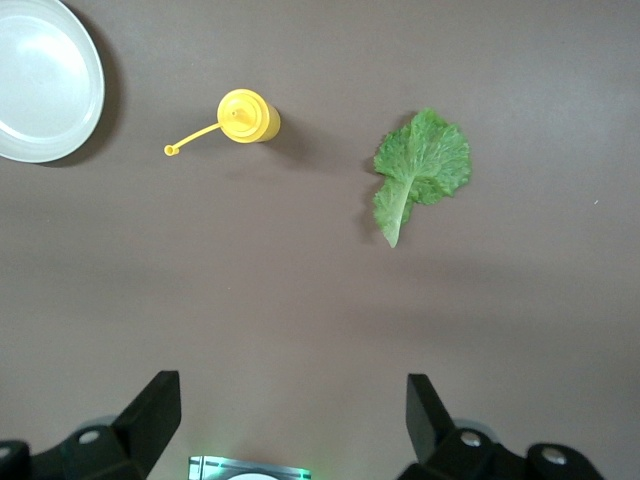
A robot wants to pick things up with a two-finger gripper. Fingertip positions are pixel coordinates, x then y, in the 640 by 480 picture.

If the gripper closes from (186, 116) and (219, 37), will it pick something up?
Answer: No

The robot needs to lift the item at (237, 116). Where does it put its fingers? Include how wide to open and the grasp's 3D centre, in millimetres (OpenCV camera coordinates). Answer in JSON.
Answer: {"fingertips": [[231, 74], [246, 160]], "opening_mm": 80, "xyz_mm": [-80, -119, 371]}

